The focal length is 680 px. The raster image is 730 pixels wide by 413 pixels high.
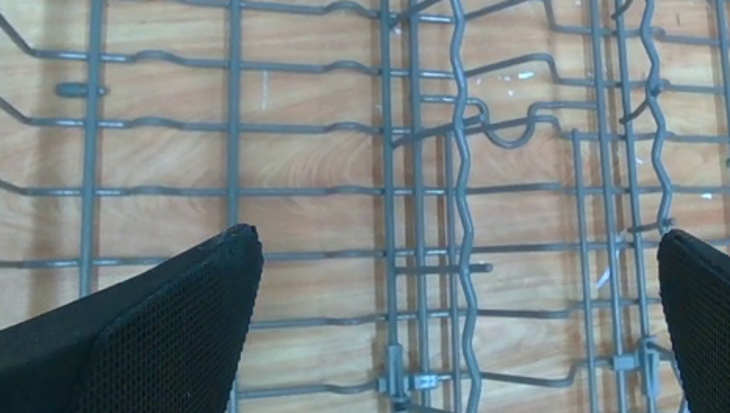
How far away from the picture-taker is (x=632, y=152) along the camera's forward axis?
0.342 meters

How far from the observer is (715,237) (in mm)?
355

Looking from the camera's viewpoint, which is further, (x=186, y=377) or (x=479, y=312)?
(x=479, y=312)

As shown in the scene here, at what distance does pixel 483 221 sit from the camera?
1.092 ft

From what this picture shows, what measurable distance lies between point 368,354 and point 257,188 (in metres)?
0.091

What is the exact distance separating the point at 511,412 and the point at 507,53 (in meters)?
0.179

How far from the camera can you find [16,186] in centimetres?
28.5

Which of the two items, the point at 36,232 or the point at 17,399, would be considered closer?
the point at 17,399

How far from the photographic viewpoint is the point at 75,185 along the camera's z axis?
0.989ft

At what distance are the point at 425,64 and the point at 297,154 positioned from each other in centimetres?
7.8

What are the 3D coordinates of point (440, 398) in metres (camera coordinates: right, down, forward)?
(0.036, 0.090, 0.322)

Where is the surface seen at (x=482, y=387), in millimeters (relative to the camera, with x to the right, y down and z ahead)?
(57, 87, 326)

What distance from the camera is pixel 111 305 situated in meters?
0.105

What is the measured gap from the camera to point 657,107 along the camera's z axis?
1.136ft

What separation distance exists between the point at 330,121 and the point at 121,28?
0.327 ft

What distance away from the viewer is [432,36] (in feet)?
1.098

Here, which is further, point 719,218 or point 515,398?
point 719,218

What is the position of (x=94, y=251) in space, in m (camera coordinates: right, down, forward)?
(-0.111, 0.018, 0.301)

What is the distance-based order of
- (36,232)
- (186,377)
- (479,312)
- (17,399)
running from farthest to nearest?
1. (479,312)
2. (36,232)
3. (186,377)
4. (17,399)

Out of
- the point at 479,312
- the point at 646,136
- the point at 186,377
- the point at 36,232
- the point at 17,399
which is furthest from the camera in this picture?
the point at 646,136

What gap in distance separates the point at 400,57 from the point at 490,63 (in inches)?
1.85

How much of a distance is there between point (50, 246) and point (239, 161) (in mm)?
82

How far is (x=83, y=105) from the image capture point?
0.304m
